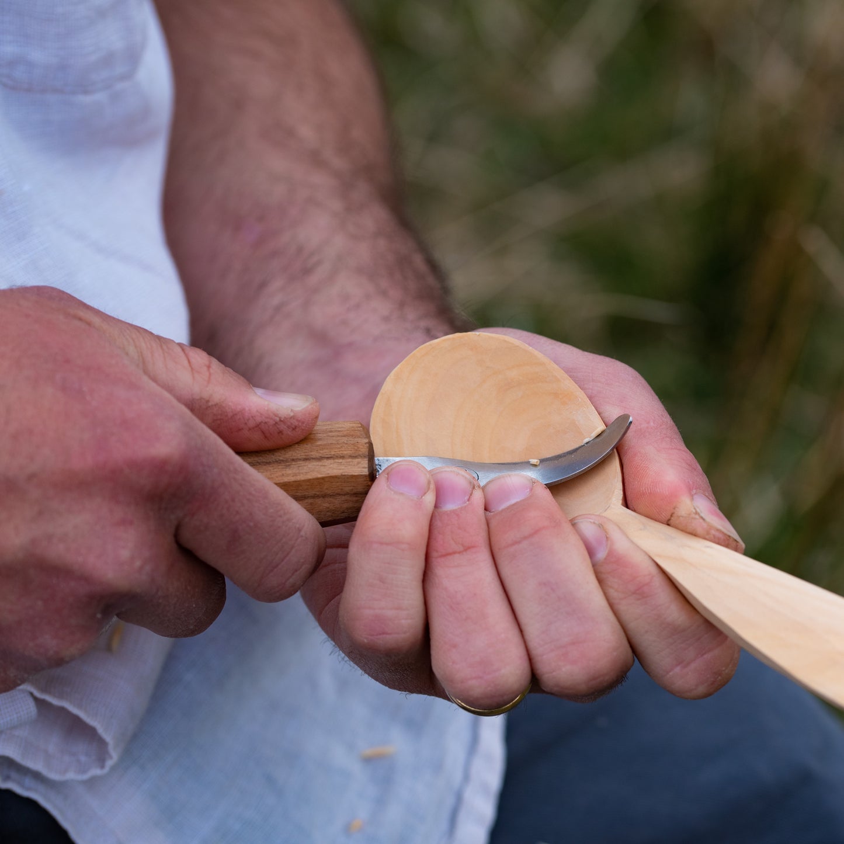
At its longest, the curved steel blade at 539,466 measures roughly 62 millimetres.
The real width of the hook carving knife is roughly 21 millimetres.
